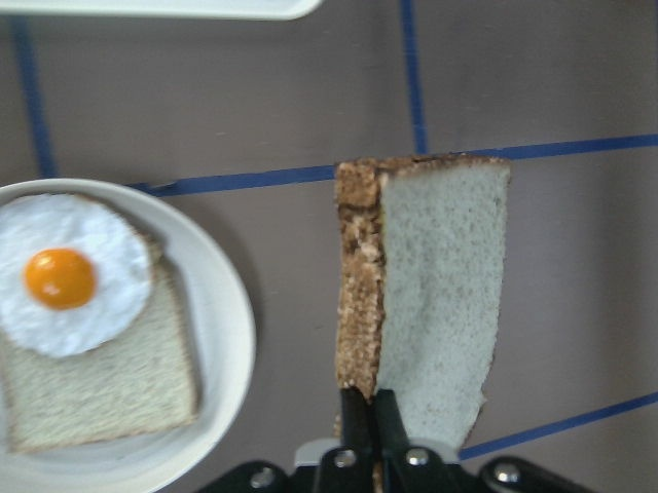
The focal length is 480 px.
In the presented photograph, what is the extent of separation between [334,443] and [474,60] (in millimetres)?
317

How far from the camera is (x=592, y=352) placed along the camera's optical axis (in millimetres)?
420

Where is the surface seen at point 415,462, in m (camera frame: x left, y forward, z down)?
(-0.020, 0.111, 0.050)

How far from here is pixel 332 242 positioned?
1.116 feet

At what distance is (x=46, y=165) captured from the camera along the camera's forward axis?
0.284 m

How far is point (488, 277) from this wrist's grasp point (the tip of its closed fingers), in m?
0.073

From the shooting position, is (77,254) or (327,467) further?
(77,254)

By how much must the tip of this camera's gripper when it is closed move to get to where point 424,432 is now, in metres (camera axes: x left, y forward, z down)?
(-0.022, 0.016, 0.011)

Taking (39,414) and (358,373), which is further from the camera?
(39,414)

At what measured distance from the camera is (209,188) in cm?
31.2

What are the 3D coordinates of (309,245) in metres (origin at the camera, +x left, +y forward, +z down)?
(0.015, 0.336, 0.000)

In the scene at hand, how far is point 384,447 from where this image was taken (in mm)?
123

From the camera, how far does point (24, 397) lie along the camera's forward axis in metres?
0.276

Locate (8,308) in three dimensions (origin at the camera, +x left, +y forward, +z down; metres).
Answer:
(0.177, 0.261, 0.034)

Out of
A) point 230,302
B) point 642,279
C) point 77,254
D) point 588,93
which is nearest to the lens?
point 77,254

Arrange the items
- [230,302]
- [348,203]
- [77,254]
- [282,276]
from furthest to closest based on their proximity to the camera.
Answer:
[282,276] > [230,302] > [77,254] > [348,203]

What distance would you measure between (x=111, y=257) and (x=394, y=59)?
0.749ft

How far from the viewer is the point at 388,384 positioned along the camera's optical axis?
0.155m

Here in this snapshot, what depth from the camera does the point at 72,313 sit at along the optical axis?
0.884ft

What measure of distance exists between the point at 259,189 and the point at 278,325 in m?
0.096

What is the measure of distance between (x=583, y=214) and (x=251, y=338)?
292 millimetres

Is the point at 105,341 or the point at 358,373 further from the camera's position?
the point at 105,341

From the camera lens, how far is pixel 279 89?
1.038 ft

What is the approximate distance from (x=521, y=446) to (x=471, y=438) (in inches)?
2.07

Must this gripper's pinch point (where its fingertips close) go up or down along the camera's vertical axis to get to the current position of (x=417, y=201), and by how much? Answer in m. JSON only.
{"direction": "up", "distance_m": 0.072}

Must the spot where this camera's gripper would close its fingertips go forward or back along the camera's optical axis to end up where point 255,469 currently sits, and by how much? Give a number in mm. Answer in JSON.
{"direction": "back", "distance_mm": 54}

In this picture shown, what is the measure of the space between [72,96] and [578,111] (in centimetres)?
36.9
